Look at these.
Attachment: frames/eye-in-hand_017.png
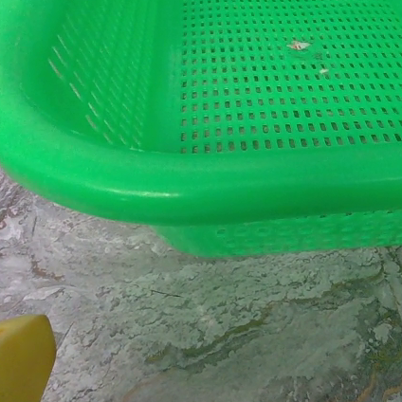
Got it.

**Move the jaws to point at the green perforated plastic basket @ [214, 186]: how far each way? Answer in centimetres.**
Shift it 0.5 centimetres left and 4.1 centimetres up.

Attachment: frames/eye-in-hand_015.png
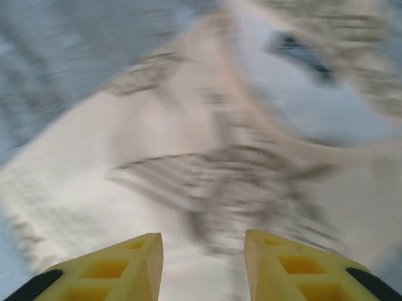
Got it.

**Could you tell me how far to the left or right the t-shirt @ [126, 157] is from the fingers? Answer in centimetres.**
Roughly 6.1 centimetres left.

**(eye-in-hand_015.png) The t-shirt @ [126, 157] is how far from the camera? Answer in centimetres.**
I'd estimate 19.6 centimetres.

